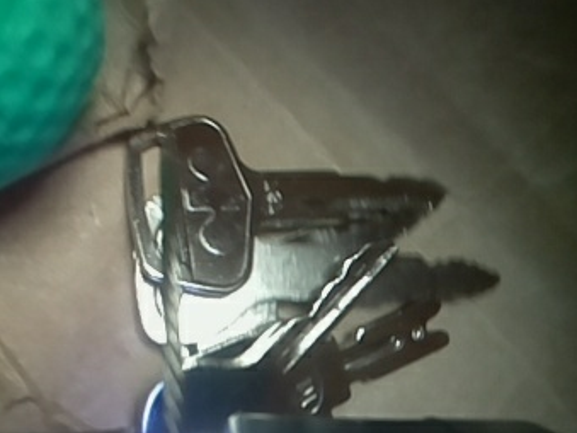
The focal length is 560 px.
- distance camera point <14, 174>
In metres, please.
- 0.062 metres
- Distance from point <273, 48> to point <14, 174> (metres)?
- 0.052 metres
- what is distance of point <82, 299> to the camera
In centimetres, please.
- 8.0 centimetres
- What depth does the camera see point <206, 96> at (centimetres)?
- 9.3 centimetres
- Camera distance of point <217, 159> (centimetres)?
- 9.3 centimetres
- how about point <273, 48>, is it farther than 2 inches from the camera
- yes
